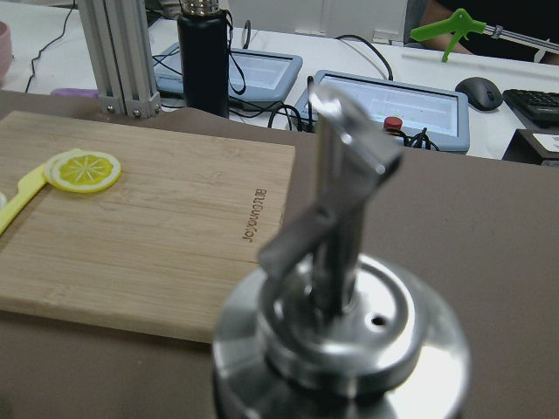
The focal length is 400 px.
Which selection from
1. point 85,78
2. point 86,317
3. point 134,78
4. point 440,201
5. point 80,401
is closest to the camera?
point 80,401

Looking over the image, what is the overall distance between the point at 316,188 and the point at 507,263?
0.916 ft

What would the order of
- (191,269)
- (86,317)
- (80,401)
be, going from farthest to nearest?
(191,269) > (86,317) > (80,401)

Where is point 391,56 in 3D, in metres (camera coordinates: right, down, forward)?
(0.276, -0.378, 1.004)

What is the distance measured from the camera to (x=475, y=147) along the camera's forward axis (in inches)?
27.56

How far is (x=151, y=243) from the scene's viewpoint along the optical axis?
32.2cm

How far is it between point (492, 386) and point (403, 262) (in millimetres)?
112

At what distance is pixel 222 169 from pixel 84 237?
142mm

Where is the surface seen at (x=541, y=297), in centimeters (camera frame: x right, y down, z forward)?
(21.1, 7.2, 32.6)

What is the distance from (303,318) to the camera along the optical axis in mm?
173

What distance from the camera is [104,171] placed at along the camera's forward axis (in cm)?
37.7

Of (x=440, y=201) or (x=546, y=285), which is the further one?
(x=440, y=201)

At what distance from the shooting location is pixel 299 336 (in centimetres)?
16.7

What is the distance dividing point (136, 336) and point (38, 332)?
6.7 centimetres

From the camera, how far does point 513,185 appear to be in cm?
44.0

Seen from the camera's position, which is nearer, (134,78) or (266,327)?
(266,327)

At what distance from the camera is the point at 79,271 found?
297mm

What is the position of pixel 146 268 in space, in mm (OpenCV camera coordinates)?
(-101, 45, 303)

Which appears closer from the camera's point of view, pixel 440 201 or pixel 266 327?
pixel 266 327

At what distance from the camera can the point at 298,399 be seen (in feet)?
0.535

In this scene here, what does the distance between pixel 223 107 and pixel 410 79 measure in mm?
477

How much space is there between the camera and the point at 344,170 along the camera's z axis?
0.137 meters

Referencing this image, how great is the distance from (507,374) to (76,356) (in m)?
0.288
